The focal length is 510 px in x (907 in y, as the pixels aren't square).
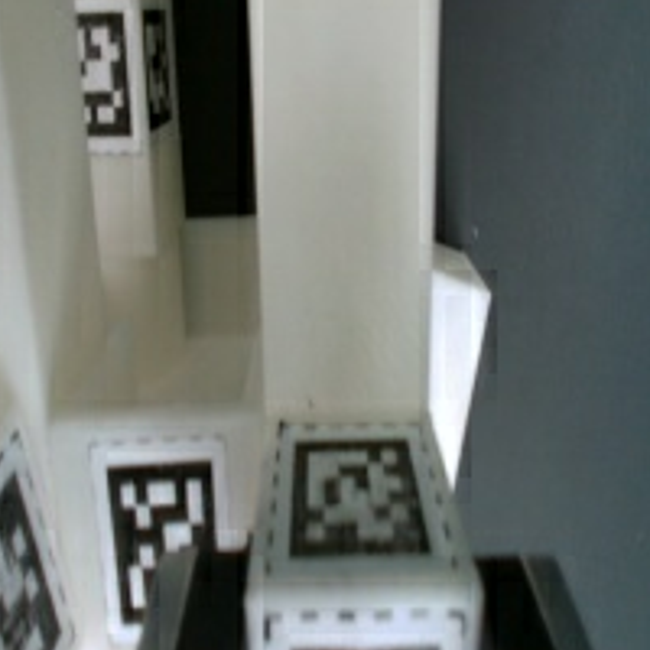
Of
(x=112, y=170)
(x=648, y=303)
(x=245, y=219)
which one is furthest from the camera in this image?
(x=648, y=303)

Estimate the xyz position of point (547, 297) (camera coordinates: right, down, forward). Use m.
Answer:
(0.085, -0.006, 0.197)

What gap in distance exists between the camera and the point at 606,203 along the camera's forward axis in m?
0.191

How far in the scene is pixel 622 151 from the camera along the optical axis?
0.616 feet

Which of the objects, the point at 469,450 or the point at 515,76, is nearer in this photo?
the point at 515,76

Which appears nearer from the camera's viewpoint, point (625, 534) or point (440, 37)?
point (440, 37)

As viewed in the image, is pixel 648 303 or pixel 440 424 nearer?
pixel 440 424

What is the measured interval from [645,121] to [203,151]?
16.0 centimetres

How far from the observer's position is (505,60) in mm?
182

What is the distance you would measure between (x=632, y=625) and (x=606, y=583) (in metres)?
0.018

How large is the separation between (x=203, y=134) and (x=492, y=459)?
134 mm

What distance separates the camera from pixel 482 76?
0.600ft

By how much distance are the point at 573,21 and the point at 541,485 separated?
0.333 feet

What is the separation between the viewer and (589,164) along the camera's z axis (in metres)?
0.188

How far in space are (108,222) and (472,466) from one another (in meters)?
0.146

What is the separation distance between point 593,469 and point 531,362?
3.8cm

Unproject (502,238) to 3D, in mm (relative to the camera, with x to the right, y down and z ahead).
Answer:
(66, -18, 193)

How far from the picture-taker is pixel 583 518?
0.702 ft

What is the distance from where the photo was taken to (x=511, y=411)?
205mm

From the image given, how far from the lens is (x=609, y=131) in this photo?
0.187 meters

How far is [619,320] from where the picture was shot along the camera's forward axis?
0.652 feet

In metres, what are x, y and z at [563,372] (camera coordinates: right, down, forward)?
(0.093, 0.010, 0.202)

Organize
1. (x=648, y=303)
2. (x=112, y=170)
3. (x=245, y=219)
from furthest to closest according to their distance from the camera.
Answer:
(x=648, y=303) > (x=245, y=219) > (x=112, y=170)
